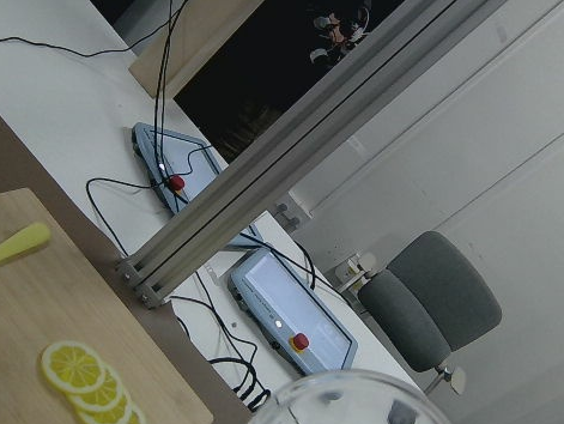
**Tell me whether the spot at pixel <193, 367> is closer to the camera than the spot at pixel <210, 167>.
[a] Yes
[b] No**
a

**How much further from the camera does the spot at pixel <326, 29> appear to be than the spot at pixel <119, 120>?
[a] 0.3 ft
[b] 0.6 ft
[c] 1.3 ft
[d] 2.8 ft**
b

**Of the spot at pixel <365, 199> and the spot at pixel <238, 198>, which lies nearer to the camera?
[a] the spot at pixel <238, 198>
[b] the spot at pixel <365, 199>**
a

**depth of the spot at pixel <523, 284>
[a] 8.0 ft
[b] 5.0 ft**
a

